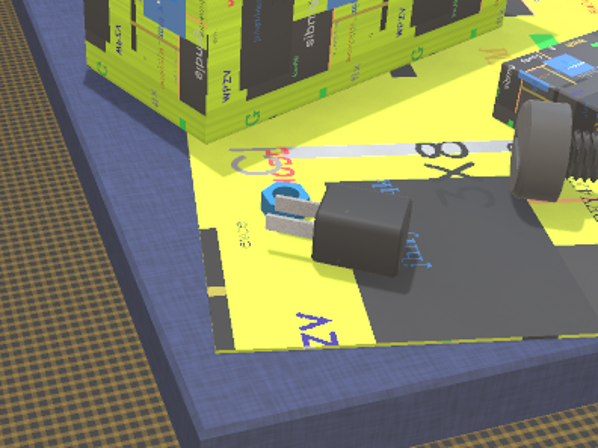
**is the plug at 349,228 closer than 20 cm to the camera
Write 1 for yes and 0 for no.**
0

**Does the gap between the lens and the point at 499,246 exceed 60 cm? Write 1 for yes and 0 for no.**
0

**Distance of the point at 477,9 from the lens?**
52.2 cm

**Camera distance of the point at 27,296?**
167.0 cm

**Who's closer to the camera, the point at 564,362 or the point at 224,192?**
the point at 564,362

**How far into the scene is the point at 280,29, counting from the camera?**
43.0 cm

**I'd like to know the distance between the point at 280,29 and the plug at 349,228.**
11.2 cm

